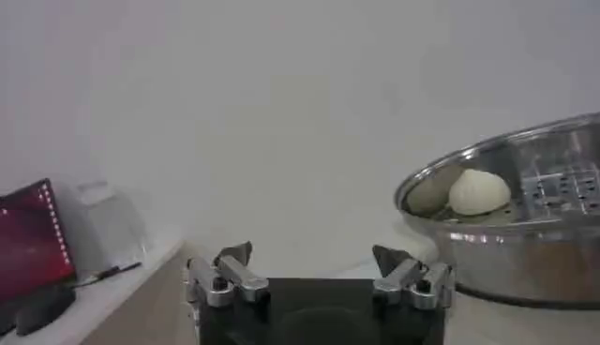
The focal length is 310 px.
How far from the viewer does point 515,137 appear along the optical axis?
0.440 meters

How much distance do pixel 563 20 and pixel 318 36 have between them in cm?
45.3

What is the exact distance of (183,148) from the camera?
725 millimetres

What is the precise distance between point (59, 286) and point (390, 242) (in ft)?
2.594

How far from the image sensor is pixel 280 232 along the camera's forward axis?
73.8 cm

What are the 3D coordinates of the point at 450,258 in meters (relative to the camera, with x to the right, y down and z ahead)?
(0.142, 0.079, 0.286)

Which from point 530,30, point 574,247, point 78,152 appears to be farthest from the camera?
point 78,152

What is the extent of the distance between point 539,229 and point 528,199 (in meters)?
0.223

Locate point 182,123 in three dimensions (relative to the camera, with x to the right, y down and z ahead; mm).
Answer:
(-267, -115, 713)

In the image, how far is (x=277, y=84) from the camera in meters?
0.671

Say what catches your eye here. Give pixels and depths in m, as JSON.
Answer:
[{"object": "steamer", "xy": [525, 239], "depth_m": 0.225}]

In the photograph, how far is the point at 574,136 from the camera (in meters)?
0.396

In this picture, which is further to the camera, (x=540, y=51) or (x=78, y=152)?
(x=78, y=152)

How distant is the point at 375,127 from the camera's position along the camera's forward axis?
66.4cm

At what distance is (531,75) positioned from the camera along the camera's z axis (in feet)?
1.956

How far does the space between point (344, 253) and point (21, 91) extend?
2.849 feet

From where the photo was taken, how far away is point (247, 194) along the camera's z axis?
2.391 feet

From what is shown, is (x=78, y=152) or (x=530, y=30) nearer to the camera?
(x=530, y=30)
